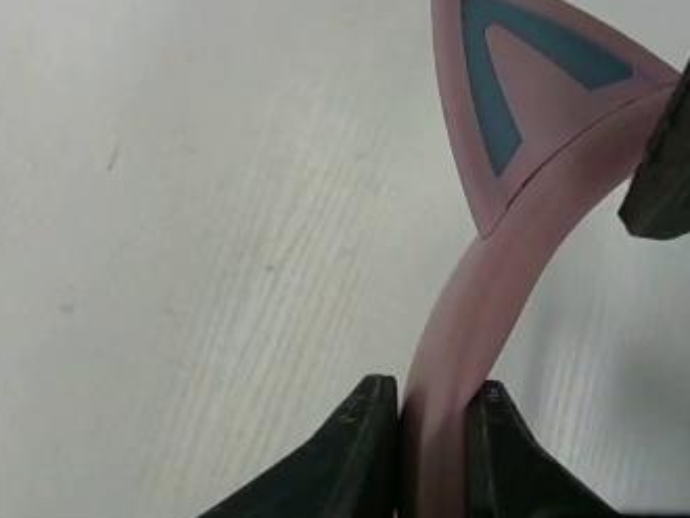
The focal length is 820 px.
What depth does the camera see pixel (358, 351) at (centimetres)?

32

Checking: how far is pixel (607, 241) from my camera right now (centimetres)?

33

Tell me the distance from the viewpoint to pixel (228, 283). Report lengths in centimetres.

33

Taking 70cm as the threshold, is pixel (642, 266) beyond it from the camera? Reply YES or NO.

NO

